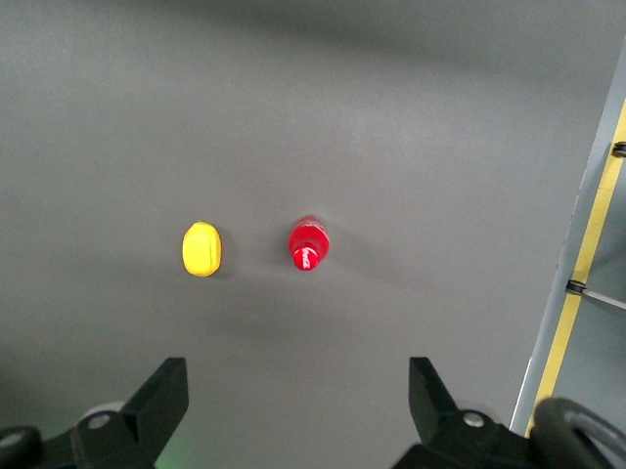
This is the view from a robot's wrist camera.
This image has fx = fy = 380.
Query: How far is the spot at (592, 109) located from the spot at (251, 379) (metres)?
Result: approx. 0.657m
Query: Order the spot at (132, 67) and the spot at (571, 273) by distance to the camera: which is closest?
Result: the spot at (132, 67)
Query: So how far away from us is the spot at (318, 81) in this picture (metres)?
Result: approx. 0.534m
